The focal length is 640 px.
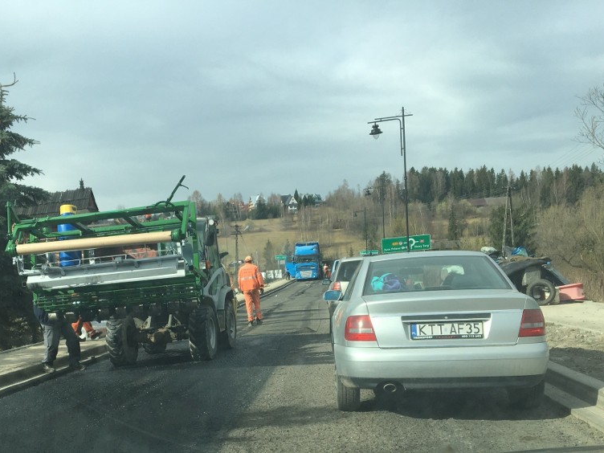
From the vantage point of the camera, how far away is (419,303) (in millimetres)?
5458

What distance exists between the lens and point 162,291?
9.41 metres

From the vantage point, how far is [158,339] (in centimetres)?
1055

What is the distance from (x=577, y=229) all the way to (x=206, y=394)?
139 ft

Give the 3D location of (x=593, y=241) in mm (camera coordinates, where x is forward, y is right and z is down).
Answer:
(40431, 18562, 946)

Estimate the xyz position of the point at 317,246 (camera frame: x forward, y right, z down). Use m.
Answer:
(64.94, 1.60, 2.09)

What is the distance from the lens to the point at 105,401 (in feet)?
24.0

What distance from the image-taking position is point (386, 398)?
6.70 m

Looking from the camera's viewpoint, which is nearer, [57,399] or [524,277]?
[57,399]

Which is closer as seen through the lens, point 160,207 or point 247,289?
point 160,207

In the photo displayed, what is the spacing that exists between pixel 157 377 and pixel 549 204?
194 feet

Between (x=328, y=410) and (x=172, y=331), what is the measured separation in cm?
494

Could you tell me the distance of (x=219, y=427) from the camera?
19.0 feet

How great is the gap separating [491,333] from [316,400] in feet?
7.54

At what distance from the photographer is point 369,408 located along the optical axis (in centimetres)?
629

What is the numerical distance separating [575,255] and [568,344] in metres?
38.4

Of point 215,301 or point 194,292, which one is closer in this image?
point 194,292

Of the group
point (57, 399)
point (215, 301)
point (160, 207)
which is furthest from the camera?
point (215, 301)

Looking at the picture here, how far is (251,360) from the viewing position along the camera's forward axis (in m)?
10.3

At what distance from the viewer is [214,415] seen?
6.27 m

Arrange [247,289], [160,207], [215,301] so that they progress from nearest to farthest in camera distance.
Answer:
[160,207] → [215,301] → [247,289]

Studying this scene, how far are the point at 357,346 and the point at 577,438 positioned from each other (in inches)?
73.2

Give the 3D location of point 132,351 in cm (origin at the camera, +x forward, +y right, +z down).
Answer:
(1030, -276, 203)
